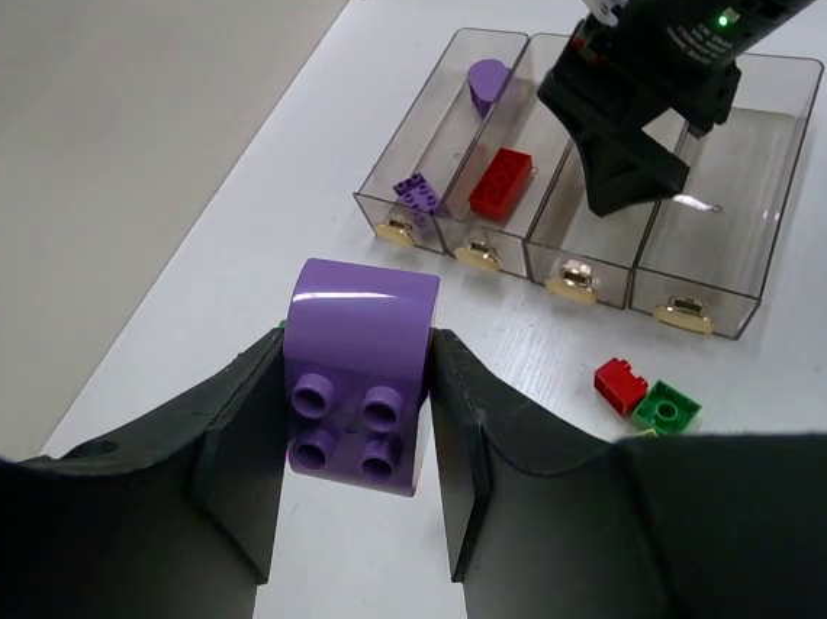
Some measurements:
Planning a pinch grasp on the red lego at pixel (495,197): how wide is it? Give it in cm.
About 4 cm.
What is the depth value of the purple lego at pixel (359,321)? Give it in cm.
About 12 cm.
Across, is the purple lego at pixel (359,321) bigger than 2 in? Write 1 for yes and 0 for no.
0
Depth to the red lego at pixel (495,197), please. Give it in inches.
About 20 in.
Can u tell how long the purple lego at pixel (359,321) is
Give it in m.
About 0.05 m.
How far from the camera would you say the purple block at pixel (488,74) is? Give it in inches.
About 22 in.
